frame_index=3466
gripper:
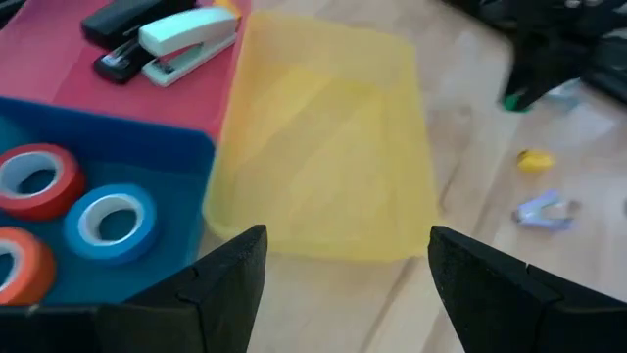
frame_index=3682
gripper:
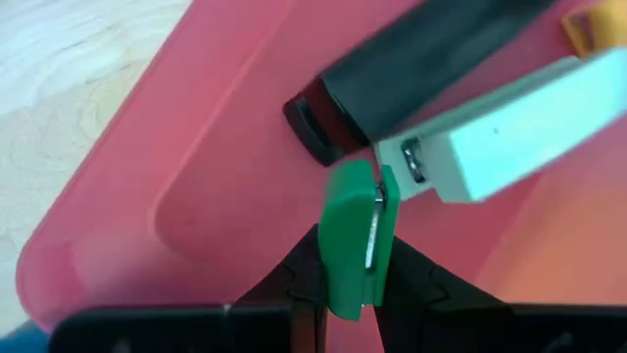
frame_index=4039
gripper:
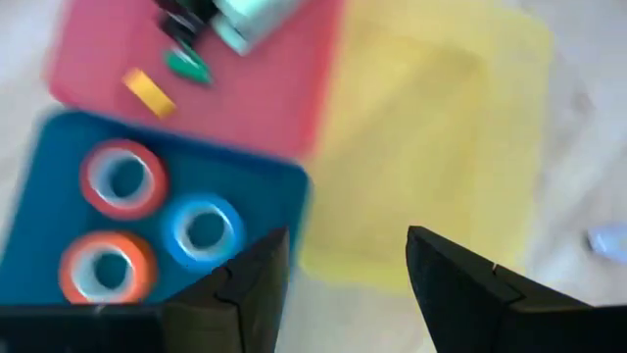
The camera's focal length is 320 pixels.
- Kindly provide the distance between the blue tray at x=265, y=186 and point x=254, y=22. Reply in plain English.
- The vector from the blue tray at x=265, y=186 to point x=254, y=22 has a length of 14.6 centimeters.
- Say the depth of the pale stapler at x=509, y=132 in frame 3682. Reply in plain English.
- The pale stapler at x=509, y=132 in frame 3682 lies at roughly 11.3 centimeters from the camera.
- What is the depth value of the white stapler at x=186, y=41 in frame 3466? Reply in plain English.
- The z-distance from the camera to the white stapler at x=186, y=41 in frame 3466 is 33.1 centimeters.
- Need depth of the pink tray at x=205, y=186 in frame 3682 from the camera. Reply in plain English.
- Looking through the camera, the pink tray at x=205, y=186 in frame 3682 is about 15.3 centimeters away.
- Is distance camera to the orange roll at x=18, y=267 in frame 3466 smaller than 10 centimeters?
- No.
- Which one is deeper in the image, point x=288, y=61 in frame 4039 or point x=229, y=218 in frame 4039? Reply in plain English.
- Of point x=229, y=218 in frame 4039 and point x=288, y=61 in frame 4039, the one with the larger depth is point x=288, y=61 in frame 4039.
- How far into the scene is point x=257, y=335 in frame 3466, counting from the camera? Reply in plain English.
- As far as I can tell, point x=257, y=335 in frame 3466 is 25.2 centimeters from the camera.
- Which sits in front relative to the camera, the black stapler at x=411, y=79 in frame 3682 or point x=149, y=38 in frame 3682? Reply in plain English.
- Weighing the black stapler at x=411, y=79 in frame 3682 against point x=149, y=38 in frame 3682 for camera distance, the nearer is the black stapler at x=411, y=79 in frame 3682.
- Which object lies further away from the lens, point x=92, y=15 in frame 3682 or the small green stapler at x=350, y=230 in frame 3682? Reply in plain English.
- Of point x=92, y=15 in frame 3682 and the small green stapler at x=350, y=230 in frame 3682, the one sitting further away is point x=92, y=15 in frame 3682.
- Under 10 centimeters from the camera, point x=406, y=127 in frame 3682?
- No.
